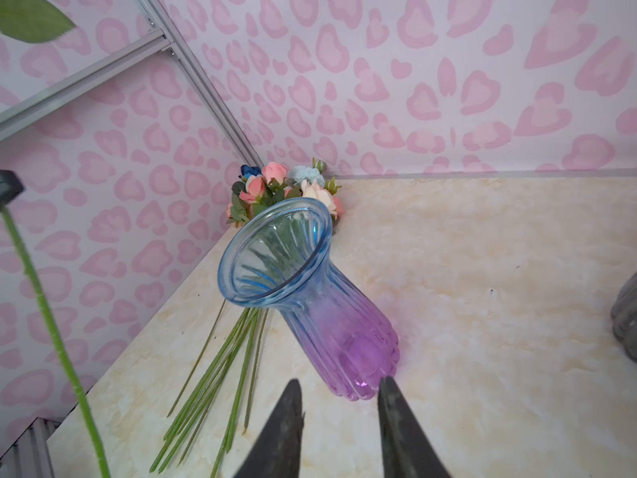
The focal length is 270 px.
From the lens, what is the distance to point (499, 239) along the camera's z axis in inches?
14.29

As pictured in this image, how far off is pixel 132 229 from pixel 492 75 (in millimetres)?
786

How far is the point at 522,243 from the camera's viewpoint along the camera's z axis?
343 mm

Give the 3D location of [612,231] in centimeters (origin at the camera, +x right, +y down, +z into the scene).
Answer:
(36.1, -0.9, 30.0)

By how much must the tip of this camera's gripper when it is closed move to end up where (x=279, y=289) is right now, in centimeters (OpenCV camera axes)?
(-3.1, -2.0, 8.3)

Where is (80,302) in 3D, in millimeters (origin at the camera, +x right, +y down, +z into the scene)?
(-515, 129, 622)

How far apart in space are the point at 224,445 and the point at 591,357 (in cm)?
43.2

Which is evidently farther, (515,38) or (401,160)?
(401,160)

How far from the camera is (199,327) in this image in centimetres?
54.2

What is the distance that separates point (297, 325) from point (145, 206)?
62.8 centimetres

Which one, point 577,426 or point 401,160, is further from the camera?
point 401,160

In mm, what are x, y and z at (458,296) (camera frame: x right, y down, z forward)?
(186, 71, 340)

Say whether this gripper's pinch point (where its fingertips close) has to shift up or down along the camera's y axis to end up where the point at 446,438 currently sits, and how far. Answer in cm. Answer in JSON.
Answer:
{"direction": "down", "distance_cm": 13.6}

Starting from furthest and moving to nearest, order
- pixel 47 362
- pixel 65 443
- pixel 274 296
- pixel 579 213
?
1. pixel 47 362
2. pixel 65 443
3. pixel 579 213
4. pixel 274 296

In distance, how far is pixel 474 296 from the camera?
330 mm

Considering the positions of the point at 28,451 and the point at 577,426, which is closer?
the point at 577,426

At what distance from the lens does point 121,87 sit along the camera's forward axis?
626 millimetres

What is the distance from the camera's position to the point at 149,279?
2.338 ft

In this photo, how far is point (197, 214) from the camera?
2.555 feet

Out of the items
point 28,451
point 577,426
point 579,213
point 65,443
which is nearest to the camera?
point 577,426

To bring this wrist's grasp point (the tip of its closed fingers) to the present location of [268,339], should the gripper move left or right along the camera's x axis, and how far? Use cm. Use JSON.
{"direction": "left", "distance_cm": 8.7}

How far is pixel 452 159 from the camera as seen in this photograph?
19.74 inches

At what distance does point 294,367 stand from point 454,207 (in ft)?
1.147

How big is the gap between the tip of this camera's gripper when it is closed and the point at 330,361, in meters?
0.172

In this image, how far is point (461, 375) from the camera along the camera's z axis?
28.4 cm

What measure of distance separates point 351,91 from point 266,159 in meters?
0.392

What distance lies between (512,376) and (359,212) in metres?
0.356
